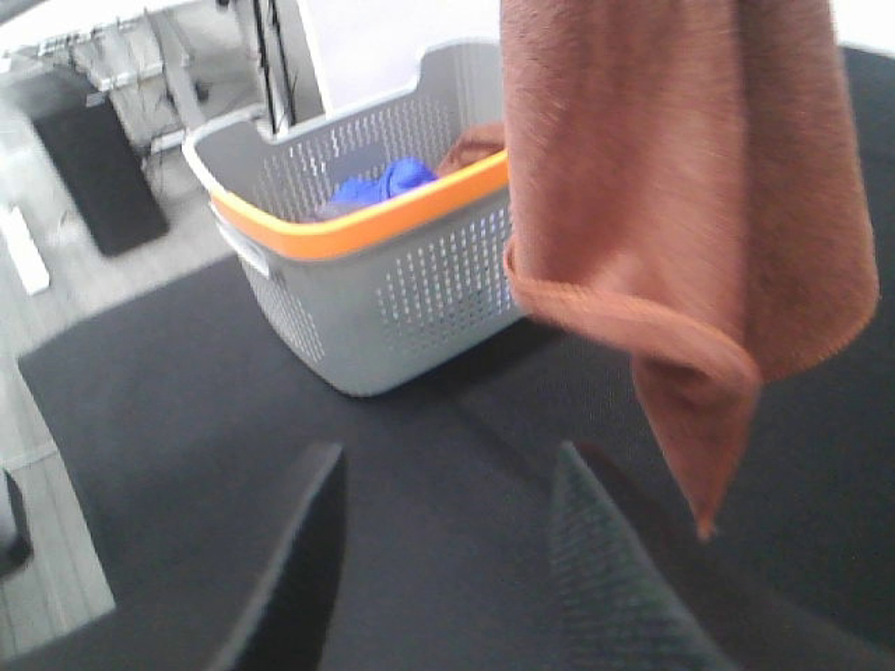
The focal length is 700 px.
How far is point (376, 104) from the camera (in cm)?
70.0
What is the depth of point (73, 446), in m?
0.618
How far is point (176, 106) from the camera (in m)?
2.815
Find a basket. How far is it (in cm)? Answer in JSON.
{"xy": [378, 292], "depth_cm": 52.2}
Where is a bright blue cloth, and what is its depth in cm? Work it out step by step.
Location: (409, 174)
Edge pixels: (332, 203), (426, 166)
Size in the image = √((426 - 332)² + (203 - 166)²) = 101 px
Real size ≈ 9.9 cm
Distance = focal length · real size / size in the image = 700 · 9.9 / 101 = 68.6 cm
